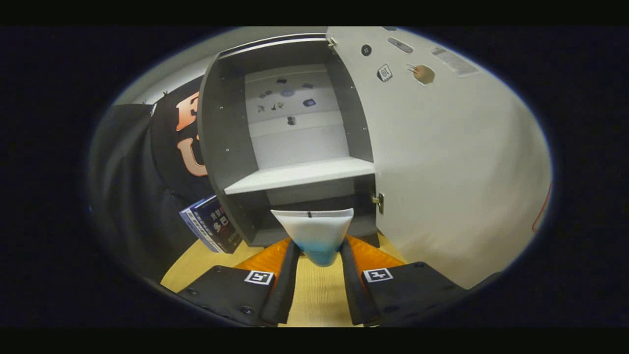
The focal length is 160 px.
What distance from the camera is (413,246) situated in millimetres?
265

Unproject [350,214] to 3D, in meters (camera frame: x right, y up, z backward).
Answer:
(0.021, -0.023, -0.102)

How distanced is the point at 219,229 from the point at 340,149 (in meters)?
0.601

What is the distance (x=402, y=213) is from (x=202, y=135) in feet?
1.646

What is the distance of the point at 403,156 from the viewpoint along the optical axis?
0.254 m

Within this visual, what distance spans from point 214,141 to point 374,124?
0.403 m

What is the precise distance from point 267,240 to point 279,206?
0.806ft

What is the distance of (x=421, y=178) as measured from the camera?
0.219m

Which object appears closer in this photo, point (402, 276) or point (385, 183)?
point (402, 276)

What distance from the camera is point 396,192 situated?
1.009ft

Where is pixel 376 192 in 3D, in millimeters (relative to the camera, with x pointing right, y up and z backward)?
(159, -28, -416)

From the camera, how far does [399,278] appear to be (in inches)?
2.50

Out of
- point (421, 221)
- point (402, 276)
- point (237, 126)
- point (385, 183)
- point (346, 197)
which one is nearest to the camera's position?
point (402, 276)

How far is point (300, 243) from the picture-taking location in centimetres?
11.9

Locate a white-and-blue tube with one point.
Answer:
(314, 231)

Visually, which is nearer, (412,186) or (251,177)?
(412,186)

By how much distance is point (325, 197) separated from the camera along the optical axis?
2.298 feet

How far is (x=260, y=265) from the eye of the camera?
3.56 inches
